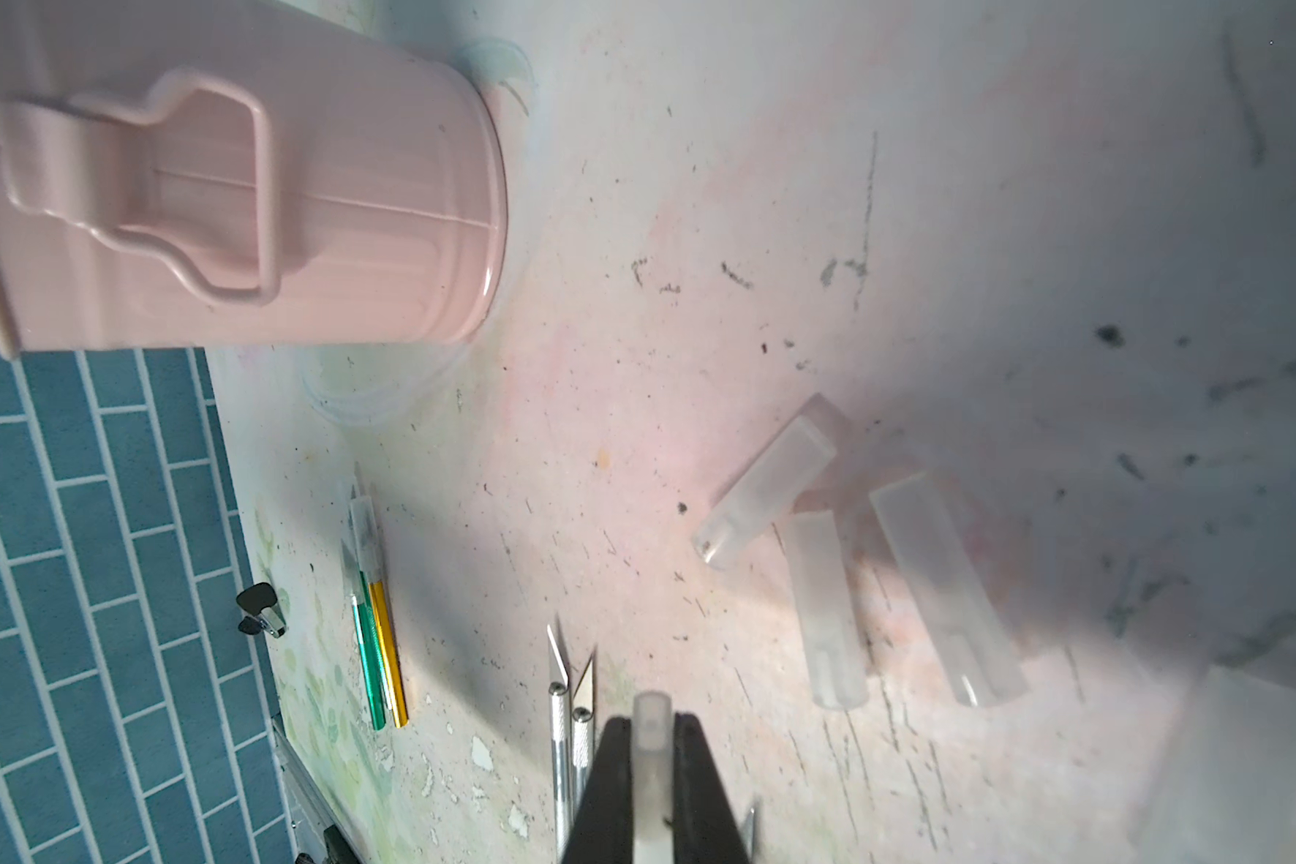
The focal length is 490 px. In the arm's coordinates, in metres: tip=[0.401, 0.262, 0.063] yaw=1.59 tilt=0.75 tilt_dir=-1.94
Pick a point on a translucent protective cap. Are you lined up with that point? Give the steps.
Translucent protective cap: at (652, 731)
Going straight down, the gripper lands at: (765, 629)
Gap right in the picture ~ 0.005 m, after correcting for the viewing angle (in raw pixels, the point is left of the landing spot)
Gap up in the picture ~ 0.007 m, after correcting for the viewing angle (in raw pixels, the point is below the landing spot)
Picture right, in the arm's axes = (cos(yaw), sin(yaw)) = (cos(1.59), sin(1.59)) = (-0.019, 1.000)
Picture up, in the arm's axes = (-sin(yaw), cos(yaw)) = (-1.000, -0.019)
Move = gap right * picture right + gap up * picture up = 0.005 * (-0.019, 1.000) + 0.007 * (-1.000, -0.019) = (-0.007, 0.005) m
Goal = tip + move = (0.401, 0.262) + (-0.007, 0.005) = (0.394, 0.267) m
Distance to move = sqrt((-0.007)**2 + 0.005**2) = 0.009 m
Lined up (within 0.02 m)? 0.009 < 0.02, so yes
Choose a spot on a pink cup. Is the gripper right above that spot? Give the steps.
Pink cup: at (237, 189)
Going straight down, the gripper lands at: (765, 629)
Gap right in the picture ~ -0.095 m
Gap up in the picture ~ 0.101 m
Picture right, in the arm's axes = (cos(yaw), sin(yaw)) = (cos(1.59), sin(1.59)) = (-0.019, 1.000)
Picture up, in the arm's axes = (-sin(yaw), cos(yaw)) = (-1.000, -0.019)
Move = gap right * picture right + gap up * picture up = -0.095 * (-0.019, 1.000) + 0.101 * (-1.000, -0.019) = (-0.099, -0.097) m
Goal = tip + move = (0.401, 0.262) + (-0.099, -0.097) = (0.302, 0.165) m
Distance to move = sqrt((-0.099)**2 + (-0.097)**2) = 0.139 m
Lined up (within 0.02 m)? 0.139 >= 0.02, so no
